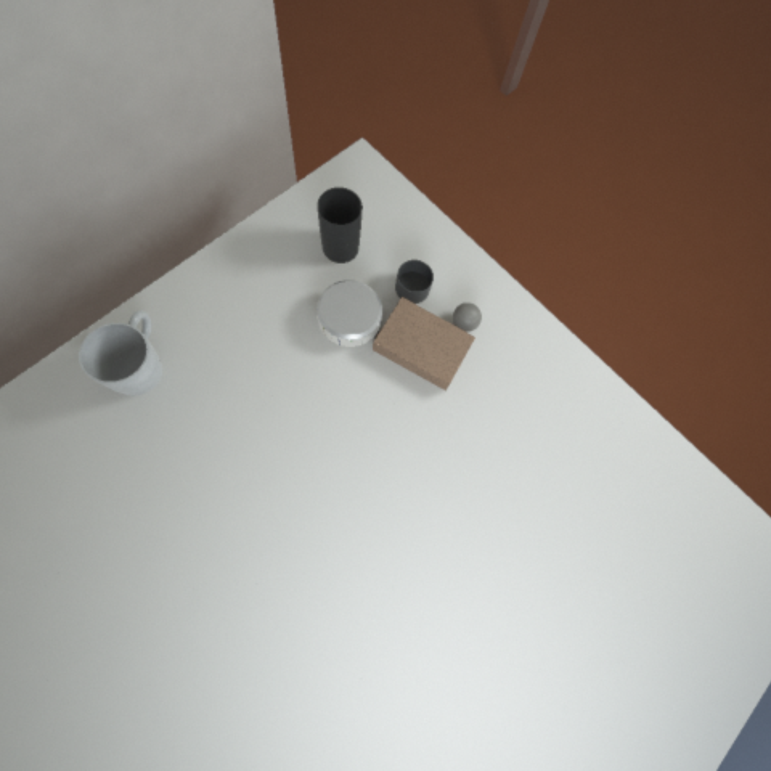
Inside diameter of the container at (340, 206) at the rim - 54 millimetres
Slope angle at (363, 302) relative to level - 0 deg
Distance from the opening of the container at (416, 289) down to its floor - 30 millimetres
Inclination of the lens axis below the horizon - 72 deg
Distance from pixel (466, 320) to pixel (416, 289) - 90 millimetres
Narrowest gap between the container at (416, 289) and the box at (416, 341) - 8 millimetres
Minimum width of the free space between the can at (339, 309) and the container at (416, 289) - 33 millimetres
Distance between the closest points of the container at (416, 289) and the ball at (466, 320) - 43 millimetres
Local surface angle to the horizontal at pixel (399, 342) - 0 deg
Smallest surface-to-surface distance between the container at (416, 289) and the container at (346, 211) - 66 millimetres
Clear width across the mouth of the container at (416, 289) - 48 millimetres
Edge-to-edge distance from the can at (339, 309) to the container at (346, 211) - 42 millimetres
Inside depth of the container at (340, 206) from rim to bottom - 91 millimetres
